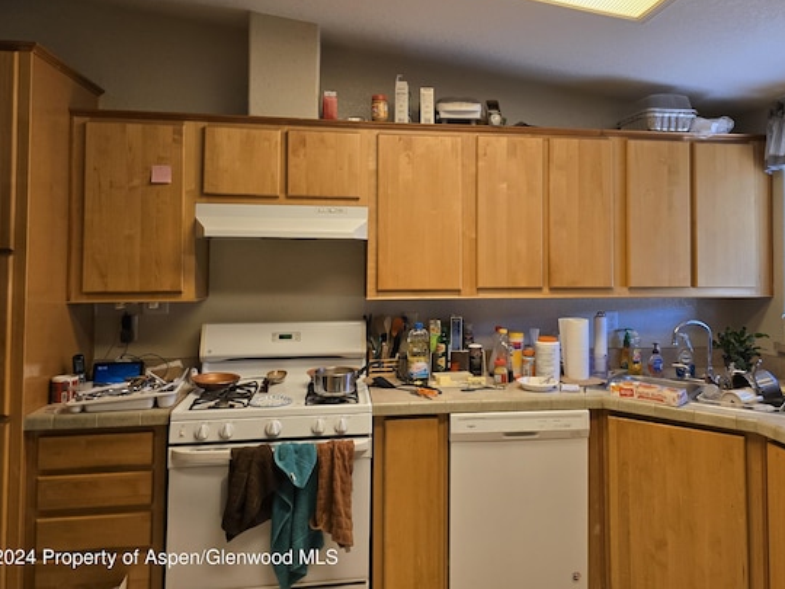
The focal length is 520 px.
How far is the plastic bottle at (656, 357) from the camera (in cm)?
284.0
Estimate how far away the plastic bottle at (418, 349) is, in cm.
266.2
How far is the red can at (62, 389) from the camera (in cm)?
218.8
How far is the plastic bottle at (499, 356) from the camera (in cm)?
277.0
